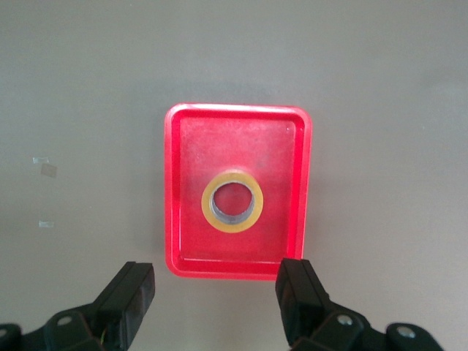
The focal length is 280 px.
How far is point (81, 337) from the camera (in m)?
0.10
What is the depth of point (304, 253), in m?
0.57
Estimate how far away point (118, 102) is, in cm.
53.6
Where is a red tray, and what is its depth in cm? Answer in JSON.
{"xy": [236, 160], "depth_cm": 54.9}
